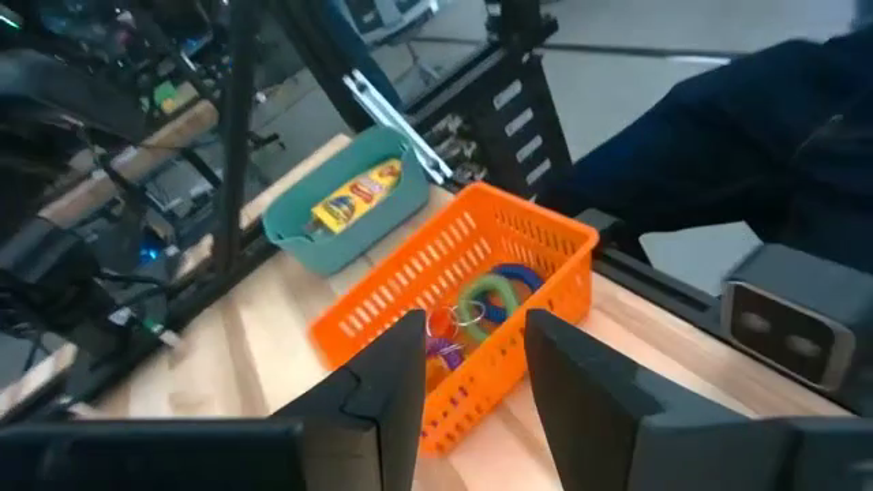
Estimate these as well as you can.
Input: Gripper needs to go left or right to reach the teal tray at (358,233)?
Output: left
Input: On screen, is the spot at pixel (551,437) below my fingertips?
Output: yes
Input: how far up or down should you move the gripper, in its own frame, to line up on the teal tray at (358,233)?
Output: down: 6.7 centimetres
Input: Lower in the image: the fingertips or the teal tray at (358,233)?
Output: the fingertips
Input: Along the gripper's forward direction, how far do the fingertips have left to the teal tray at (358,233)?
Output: 28.3 centimetres
